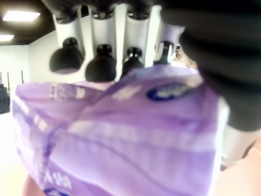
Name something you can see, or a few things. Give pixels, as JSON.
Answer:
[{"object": "purple tissue paper pack", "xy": [122, 134]}]

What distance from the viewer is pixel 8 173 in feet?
0.430
